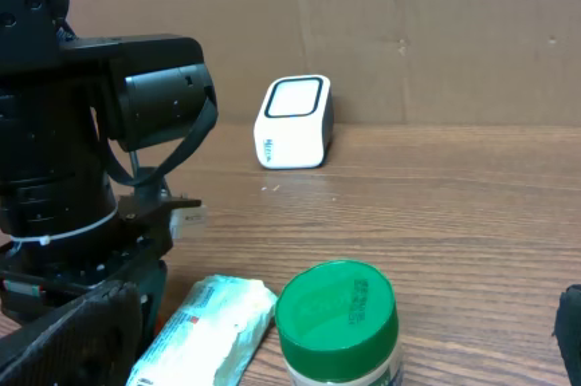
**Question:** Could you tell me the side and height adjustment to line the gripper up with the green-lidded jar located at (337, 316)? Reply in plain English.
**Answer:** Shift 7 millimeters left and 104 millimeters down.

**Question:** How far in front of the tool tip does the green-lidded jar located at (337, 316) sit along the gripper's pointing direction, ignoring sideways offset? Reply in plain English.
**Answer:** 96 millimeters along the approach axis.

